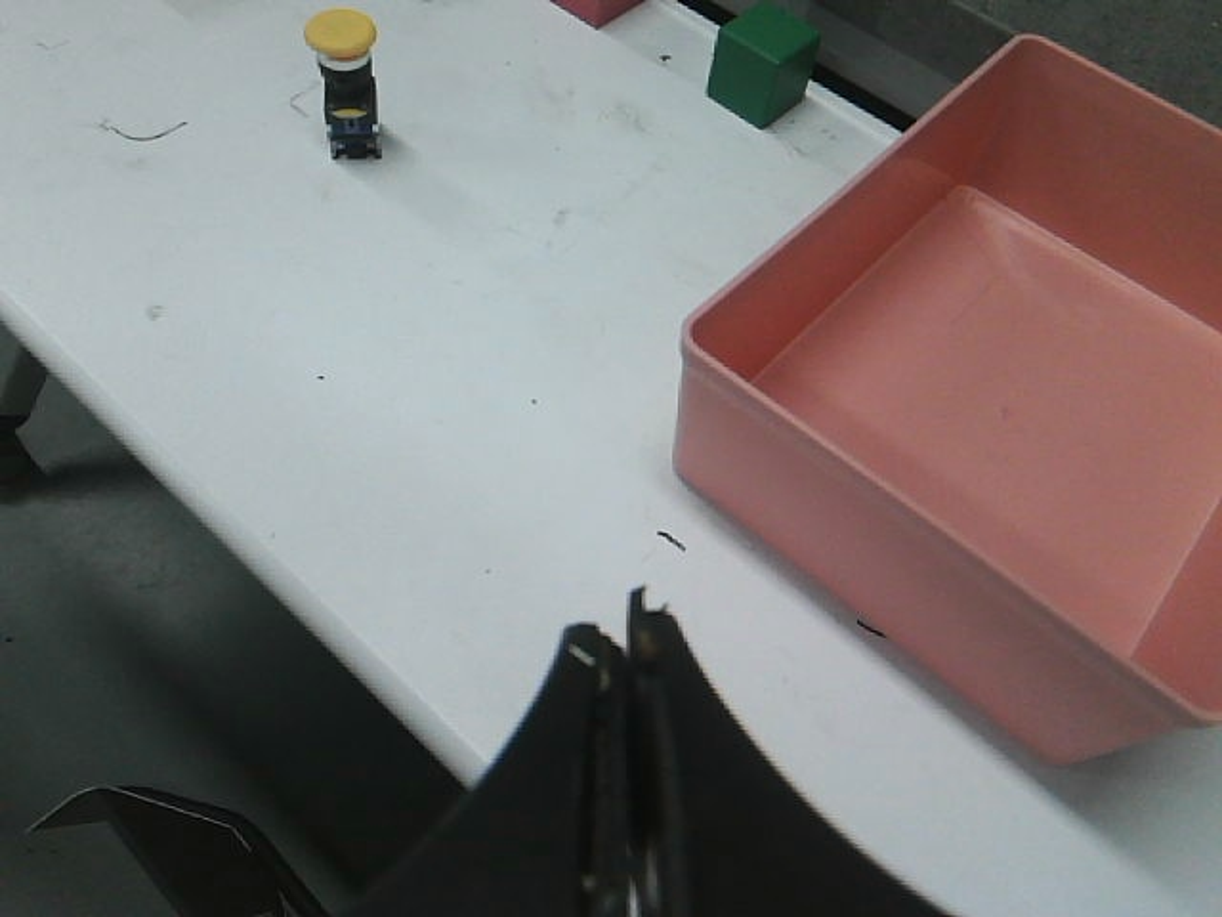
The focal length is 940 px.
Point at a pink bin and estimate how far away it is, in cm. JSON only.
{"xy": [951, 400], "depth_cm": 49.8}
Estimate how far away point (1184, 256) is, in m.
0.527
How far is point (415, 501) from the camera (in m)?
0.442
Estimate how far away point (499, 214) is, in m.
0.547
